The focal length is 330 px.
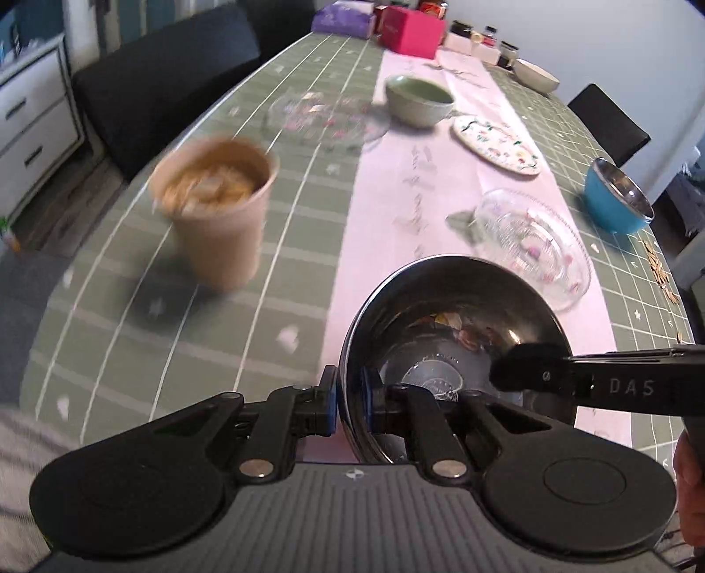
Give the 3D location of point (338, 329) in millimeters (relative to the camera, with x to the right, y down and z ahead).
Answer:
(-10, 24, 220)

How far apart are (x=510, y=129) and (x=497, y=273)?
46.3 centimetres

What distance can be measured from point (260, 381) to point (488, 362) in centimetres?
13.6

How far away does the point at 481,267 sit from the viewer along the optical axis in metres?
0.162

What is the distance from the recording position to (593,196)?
35.6 centimetres

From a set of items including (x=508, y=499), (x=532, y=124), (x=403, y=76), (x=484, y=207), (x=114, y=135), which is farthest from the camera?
(x=532, y=124)

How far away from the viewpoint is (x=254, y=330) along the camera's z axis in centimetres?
20.9

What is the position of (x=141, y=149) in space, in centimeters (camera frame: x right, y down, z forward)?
(-22.4, -15.4, 27.1)

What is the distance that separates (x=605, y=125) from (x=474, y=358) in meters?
0.909

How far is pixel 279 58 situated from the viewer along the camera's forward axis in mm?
489

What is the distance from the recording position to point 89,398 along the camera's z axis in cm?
15.7

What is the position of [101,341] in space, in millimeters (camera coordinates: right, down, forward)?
(-176, 33, 179)

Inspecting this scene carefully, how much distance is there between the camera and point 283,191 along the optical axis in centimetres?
28.3

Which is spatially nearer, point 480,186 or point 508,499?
point 508,499

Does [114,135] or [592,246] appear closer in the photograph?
[114,135]

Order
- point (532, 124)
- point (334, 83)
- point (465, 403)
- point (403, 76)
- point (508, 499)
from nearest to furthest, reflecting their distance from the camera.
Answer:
point (508, 499) < point (465, 403) < point (403, 76) < point (334, 83) < point (532, 124)

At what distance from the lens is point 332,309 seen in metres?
0.228

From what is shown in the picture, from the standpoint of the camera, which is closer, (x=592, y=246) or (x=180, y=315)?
(x=180, y=315)

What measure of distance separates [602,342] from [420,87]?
40.1 cm

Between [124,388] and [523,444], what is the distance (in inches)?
8.49

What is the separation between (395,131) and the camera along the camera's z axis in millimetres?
381

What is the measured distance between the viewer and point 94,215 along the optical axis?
107.9 cm

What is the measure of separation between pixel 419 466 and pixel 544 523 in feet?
0.099
